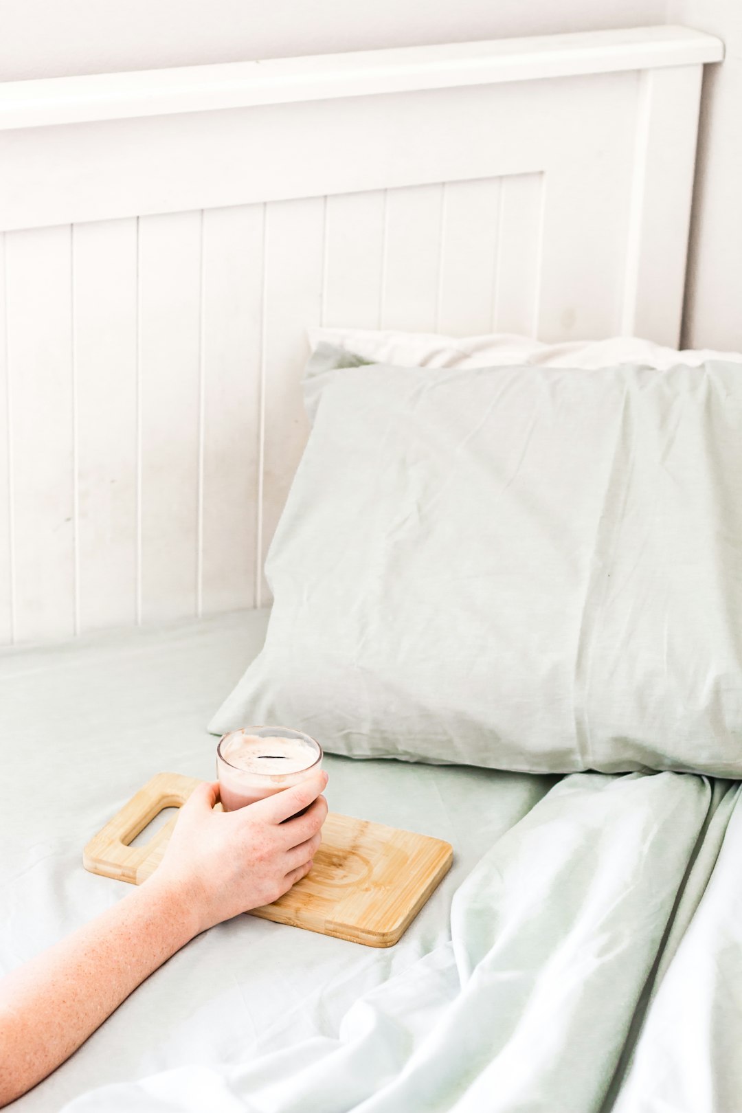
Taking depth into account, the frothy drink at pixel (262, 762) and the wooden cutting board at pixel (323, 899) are 0.1 metres apart.
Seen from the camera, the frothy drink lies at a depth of 1.4 metres.
